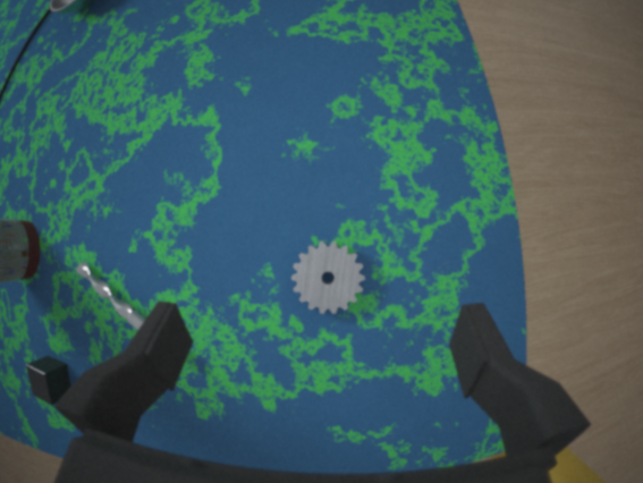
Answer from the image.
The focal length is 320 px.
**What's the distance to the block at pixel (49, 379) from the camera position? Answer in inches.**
7.1 inches

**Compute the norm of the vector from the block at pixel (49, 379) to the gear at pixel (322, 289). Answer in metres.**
0.250 metres

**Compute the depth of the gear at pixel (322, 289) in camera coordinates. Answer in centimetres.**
18.5 centimetres

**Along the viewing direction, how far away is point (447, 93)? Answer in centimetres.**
19.0 centimetres

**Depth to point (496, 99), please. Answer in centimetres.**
103.5 centimetres

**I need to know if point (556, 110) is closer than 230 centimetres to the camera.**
yes

